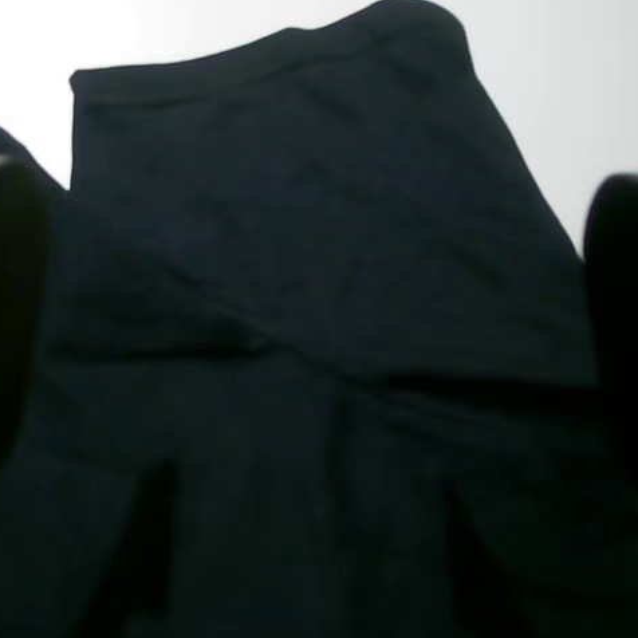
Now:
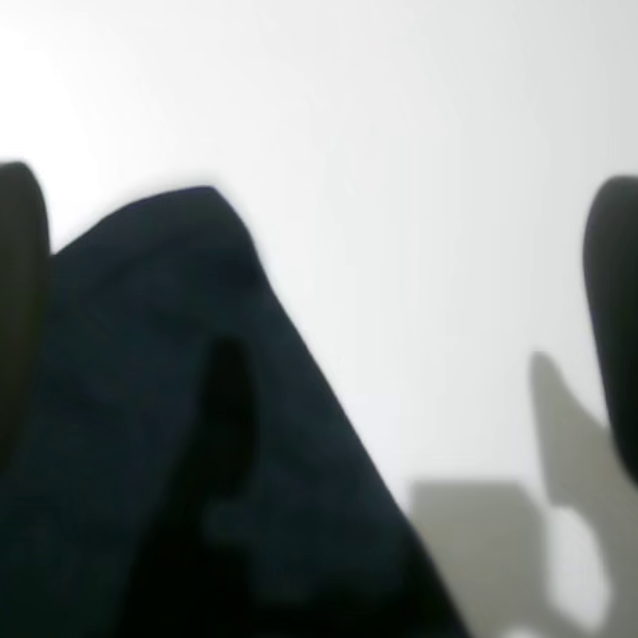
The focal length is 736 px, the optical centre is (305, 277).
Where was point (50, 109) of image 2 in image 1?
out of view
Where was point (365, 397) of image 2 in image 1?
[537, 167]
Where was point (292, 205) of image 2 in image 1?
[496, 48]
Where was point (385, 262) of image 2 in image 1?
[553, 94]
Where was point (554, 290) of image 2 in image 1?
out of view
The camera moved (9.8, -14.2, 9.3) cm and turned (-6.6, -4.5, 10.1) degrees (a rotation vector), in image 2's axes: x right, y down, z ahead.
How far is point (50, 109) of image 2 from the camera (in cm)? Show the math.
Same point in image 1: out of view, so can't triangulate
Estimated depth ≈ 24.0 cm
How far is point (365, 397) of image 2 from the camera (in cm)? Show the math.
Same point in image 1: (537, 167)
Lens distortion: small
Corrected for the turn = (537, 167) rotated by (6.6, 4.5, -10.1) degrees = (577, 27)
Parallax in y = 27 - 397 = -370 px
Pixels from centre = 27 - 277 = -250 px
Depth = (focal length * move down - pixels from centre * move ahead) / parallax = (736 * (-14.2) - (-250) * 9.3) / (-370) = (-10451.2 - (-2325)) / (-370) = -8126.2 / (-370) = 22.0 cm
